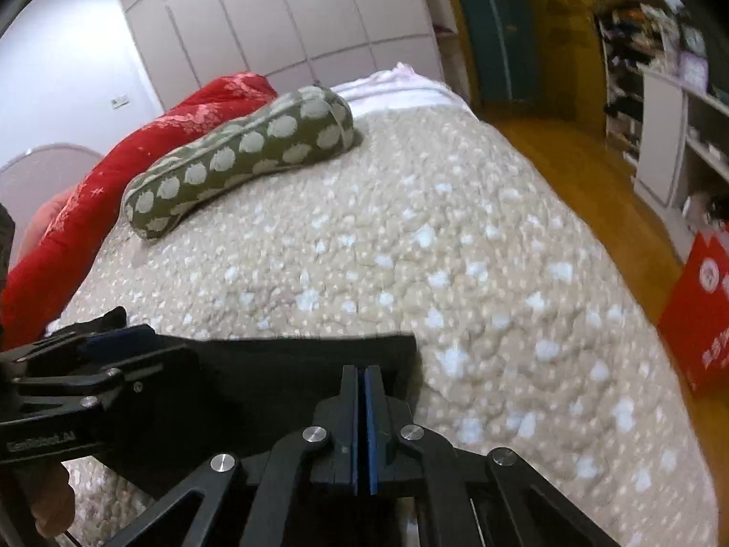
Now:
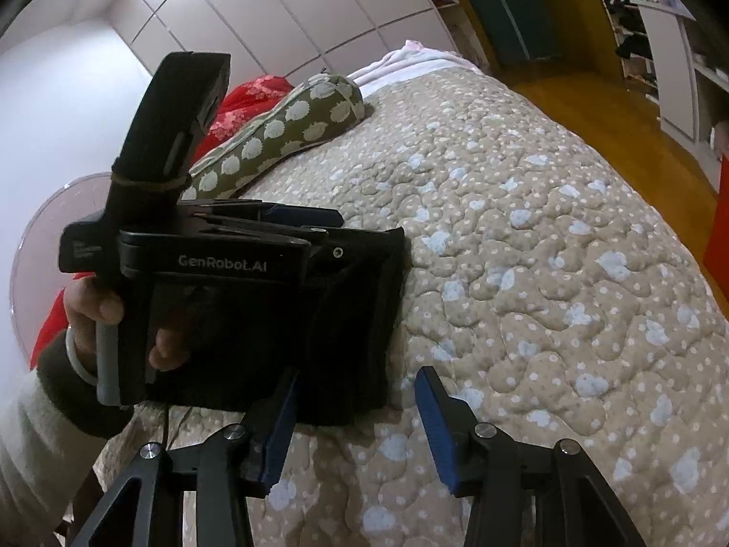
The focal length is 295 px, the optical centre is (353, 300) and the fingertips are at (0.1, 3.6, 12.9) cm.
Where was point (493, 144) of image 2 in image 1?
[515, 235]
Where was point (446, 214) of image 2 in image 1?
[464, 325]
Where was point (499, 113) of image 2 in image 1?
[515, 187]
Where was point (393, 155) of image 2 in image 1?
[396, 218]
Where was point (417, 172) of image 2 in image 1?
[427, 253]
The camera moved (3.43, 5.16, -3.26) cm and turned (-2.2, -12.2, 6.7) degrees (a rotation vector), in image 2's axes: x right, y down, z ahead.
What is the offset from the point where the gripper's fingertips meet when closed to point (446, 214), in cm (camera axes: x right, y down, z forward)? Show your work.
Same point in image 1: (464, 325)
Lens distortion: small
Without the rotation = (464, 325) rotated by (2.2, 12.2, -6.7) degrees = (545, 297)
Shift in x = 545 - 446 = 99 px
Pixels from centre = 545 - 353 = 192 px
Depth = (focal length × move right - pixels from centre × move ahead) / shift = (295 × 3.43 - 192 × (-3.26)) / 99 = (1011.85 - (-625.92)) / 99 = 1637.77 / 99 = 16.5 cm
Right of the camera ≈ 5.6 cm
Down from the camera ≈ -5.2 cm
From the fingertips = (right, down, depth) - fingertips = (5.6, -5.2, 16.5) - (0.1, 3.6, 12.9) = (5.5, -8.8, 3.6) cm
Between the fingers? no
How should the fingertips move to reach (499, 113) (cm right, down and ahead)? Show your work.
Same point in image 1: (515, 187)
Lens distortion: too large to triangulate
Depth ≈ 21.0 cm
Right of the camera ≈ 13.7 cm
Down from the camera ≈ -17.6 cm
From the fingertips = (right, down, depth) - fingertips = (13.7, -17.6, 21.0) - (0.1, 3.6, 12.9) = (13.6, -21.2, 8.1) cm
Between the fingers? no
